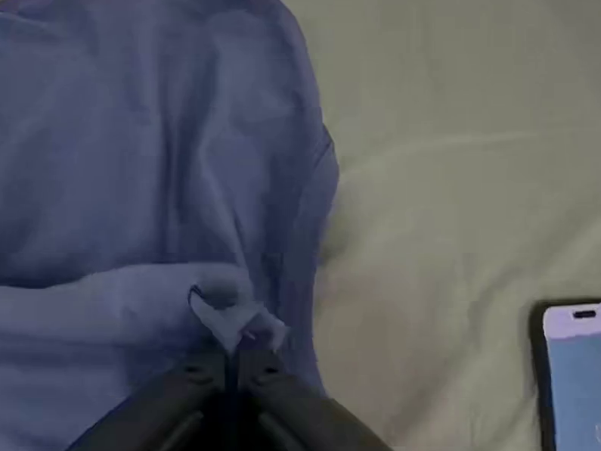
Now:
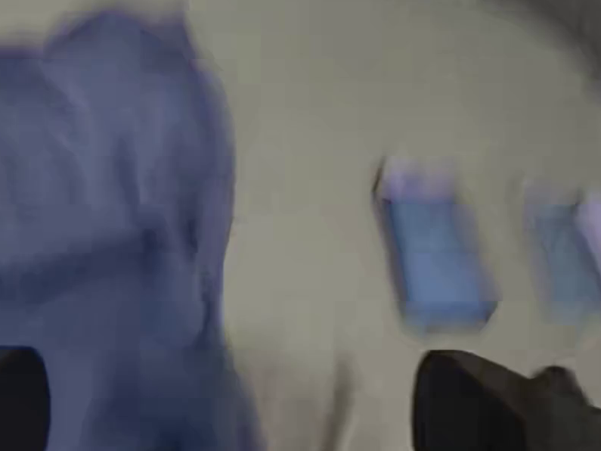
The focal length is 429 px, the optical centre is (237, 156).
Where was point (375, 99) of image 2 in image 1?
[509, 158]
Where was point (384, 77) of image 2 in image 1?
[513, 107]
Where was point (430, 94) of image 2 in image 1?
[574, 136]
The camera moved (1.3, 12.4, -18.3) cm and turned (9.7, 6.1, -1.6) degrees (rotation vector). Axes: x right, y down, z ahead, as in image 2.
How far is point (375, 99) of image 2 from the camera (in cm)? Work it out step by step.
Same point in image 1: (509, 158)
Lens distortion: too large to triangulate
Depth by eye ~ 48.4 cm
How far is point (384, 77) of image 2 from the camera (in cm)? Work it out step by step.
Same point in image 1: (513, 107)
Lens distortion: too large to triangulate
Depth by eye ~ 53.3 cm
